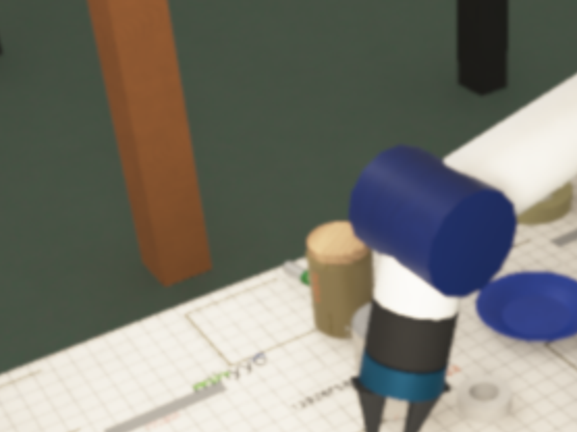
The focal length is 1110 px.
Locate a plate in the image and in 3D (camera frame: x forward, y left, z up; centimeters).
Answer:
(536, 306), at (129.6, -29.4, -10.7)

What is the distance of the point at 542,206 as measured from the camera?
145.1 cm

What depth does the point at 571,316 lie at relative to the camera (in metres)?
1.270

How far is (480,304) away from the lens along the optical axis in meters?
1.288

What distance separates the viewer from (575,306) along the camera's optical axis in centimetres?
128.0

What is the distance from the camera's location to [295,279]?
139.3cm

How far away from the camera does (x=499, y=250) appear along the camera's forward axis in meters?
0.863

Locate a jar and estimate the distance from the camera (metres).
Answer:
(339, 277), 1.234 metres

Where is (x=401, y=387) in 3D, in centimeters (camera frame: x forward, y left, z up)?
(88.5, -9.1, -13.8)

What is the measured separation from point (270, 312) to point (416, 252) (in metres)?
0.536

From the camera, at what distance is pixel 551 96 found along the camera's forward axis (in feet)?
2.986

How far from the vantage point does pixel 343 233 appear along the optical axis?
1.258 metres

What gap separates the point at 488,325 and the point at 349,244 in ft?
0.608

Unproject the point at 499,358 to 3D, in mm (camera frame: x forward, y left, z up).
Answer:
(1225, -236, -159)
